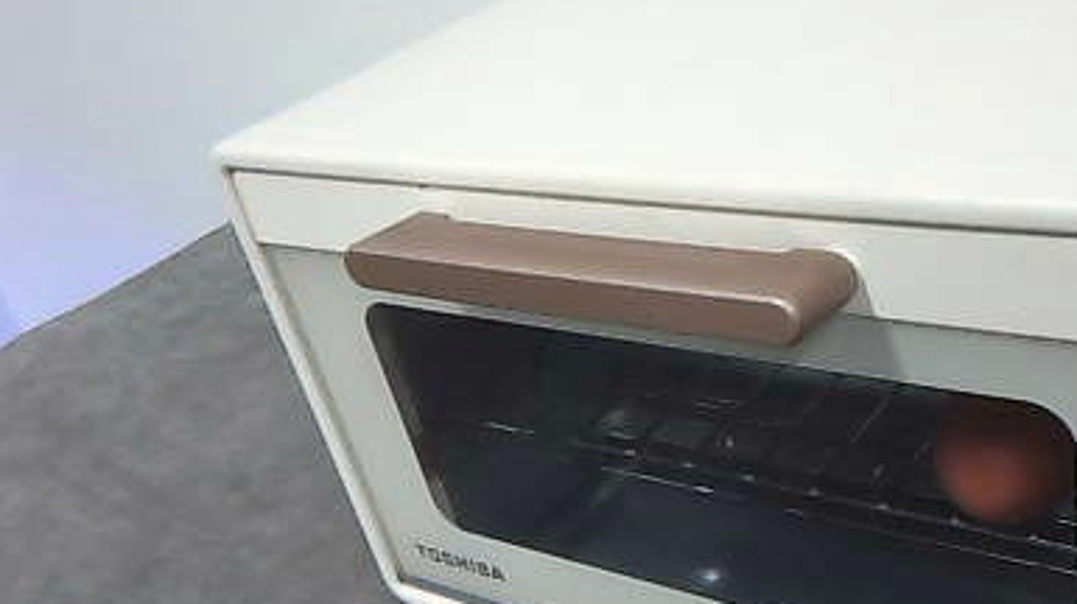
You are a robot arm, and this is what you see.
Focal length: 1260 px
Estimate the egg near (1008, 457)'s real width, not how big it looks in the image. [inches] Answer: 1.3
